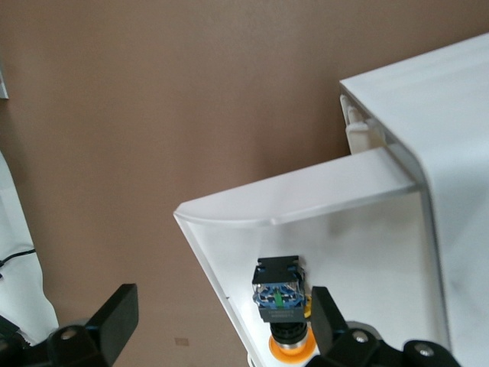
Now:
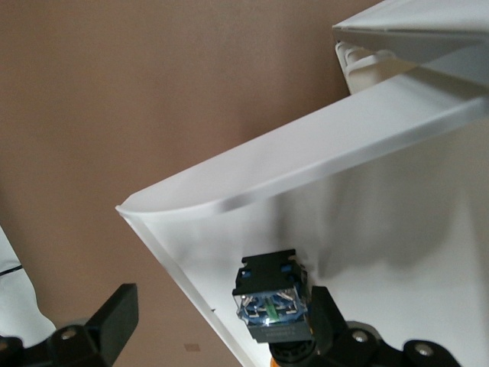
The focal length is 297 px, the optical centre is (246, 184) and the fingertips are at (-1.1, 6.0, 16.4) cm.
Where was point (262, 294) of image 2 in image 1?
[273, 285]
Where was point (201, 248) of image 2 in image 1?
[226, 249]
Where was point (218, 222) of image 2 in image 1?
[244, 231]
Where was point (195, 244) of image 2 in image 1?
[222, 245]
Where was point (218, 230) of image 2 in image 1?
[242, 237]
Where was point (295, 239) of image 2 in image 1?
[299, 248]
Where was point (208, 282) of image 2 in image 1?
[227, 276]
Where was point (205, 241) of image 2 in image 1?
[232, 244]
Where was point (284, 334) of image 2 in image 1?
[285, 316]
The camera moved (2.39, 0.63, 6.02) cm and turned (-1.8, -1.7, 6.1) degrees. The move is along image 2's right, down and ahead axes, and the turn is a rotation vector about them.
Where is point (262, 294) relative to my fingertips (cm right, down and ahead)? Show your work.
Same point in image 1: (273, 285)
Lens distortion: small
Corrected for the turn = (273, 285) rotated by (1.8, 1.7, -6.1) degrees = (292, 271)
Shift in x = 292 - 262 = 30 px
Pixels from centre = 292 - 246 = 46 px
Depth = (focal length * move right - pixels from centre * move ahead) / shift = (297 * 2.39 - 46 * 6.02) / 30 = (709.83 - 276.92) / 30 = 432.91 / 30 = 14.4 cm
Right of the camera = (x - centre x) * depth / focal length = (262 - 246) * 14.4 / 297 = 0.8 cm
Down from the camera = (y - centre y) * depth / focal length = (294 - 184) * 14.4 / 297 = 5.3 cm
Offset = (right, down, depth) - fingertips = (0.8, 5.3, 14.4) - (-1.1, 6.0, 16.4) = (1.9, -0.7, -2.0) cm
Between the fingers? yes
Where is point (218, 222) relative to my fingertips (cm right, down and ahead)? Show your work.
Same point in image 1: (244, 231)
Lens distortion: small
Corrected for the turn = (244, 231) rotated by (1.8, 1.7, -6.1) degrees = (257, 221)
Shift in x = 257 - 218 = 39 px
Pixels from centre = 257 - 246 = 11 px
Depth = (focal length * move right - pixels from centre * move ahead) / shift = (297 * 2.39 - 11 * 6.02) / 39 = (709.83 - 66.22) / 39 = 643.61 / 39 = 16.5 cm
Right of the camera = (x - centre x) * depth / focal length = (218 - 246) * 16.5 / 297 = -1.6 cm
Down from the camera = (y - centre y) * depth / focal length = (222 - 184) * 16.5 / 297 = 2.1 cm
Offset = (right, down, depth) - fingertips = (-1.6, 2.1, 16.5) - (-1.1, 6.0, 16.4) = (-0.5, -3.9, 0.1) cm
Between the fingers? no
